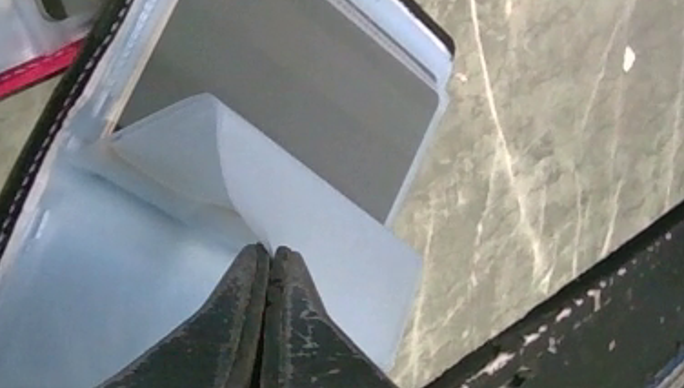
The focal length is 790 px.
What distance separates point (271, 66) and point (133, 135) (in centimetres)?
3.8

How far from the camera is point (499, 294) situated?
0.886ft

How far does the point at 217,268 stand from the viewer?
178 mm

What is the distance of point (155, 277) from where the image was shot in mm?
171

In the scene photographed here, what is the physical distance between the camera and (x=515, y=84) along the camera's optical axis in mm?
264

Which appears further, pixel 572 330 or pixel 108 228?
pixel 572 330

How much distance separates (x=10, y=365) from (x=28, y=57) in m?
0.060

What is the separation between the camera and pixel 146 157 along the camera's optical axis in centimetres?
15.8

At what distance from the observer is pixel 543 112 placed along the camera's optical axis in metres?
0.277

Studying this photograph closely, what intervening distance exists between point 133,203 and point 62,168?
17 mm

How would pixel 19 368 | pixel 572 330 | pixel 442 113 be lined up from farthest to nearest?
1. pixel 572 330
2. pixel 442 113
3. pixel 19 368

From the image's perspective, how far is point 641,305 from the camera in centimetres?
34.0

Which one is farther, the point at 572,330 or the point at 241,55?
the point at 572,330

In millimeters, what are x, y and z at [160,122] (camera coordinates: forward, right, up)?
(158, -37, 14)

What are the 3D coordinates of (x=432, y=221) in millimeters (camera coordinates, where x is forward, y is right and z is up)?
(243, 27, -8)

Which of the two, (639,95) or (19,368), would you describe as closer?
(19,368)

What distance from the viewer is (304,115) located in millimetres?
189

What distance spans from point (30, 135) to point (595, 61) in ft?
0.705

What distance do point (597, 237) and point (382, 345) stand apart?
14.8cm

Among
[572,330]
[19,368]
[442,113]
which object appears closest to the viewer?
[19,368]

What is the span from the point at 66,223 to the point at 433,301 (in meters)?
0.126

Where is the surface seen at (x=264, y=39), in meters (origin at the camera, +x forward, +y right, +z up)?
(0.175, -0.018, 0.035)

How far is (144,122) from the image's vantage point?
159 millimetres
